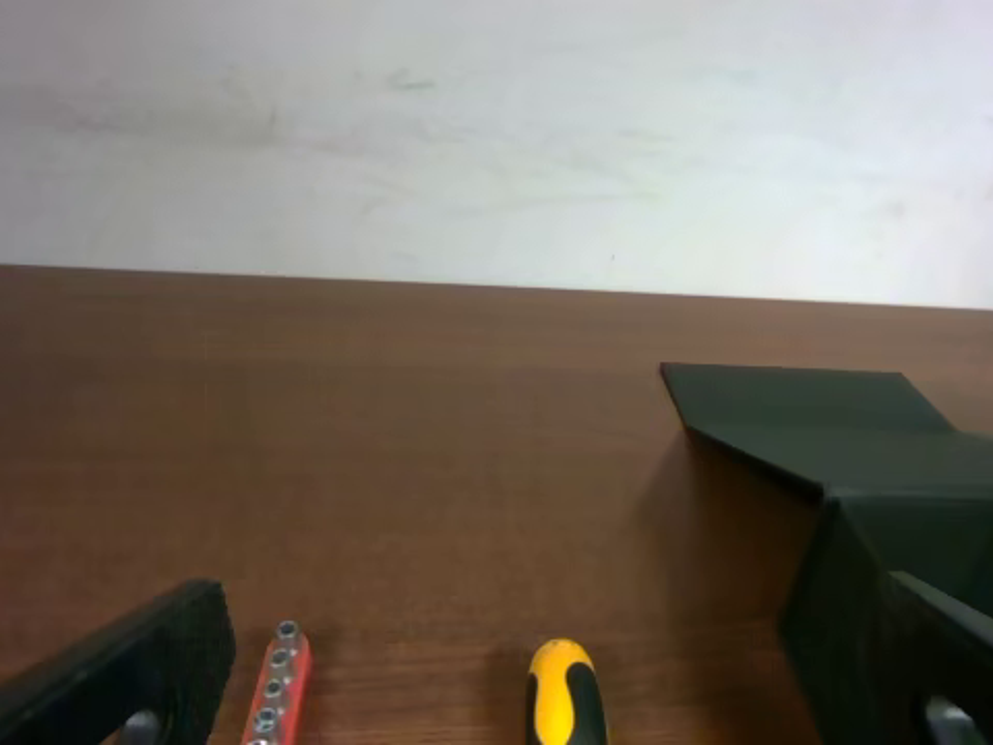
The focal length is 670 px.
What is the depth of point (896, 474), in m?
0.304
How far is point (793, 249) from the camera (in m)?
0.648
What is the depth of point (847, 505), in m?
0.272
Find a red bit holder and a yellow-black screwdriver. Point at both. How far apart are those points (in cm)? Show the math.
Red bit holder: pixel (286, 671), depth ~ 25.3 cm
Yellow-black screwdriver: pixel (565, 712), depth ~ 23.4 cm
Gap in the image plane ~ 10.6 cm
Depth gap = 25.3 - 23.4 = 1.9 cm
Distance = sqrt(gap in the image plane**2 + depth gap**2) = sqrt(10.6**2 + 1.9**2) = 10.8 cm
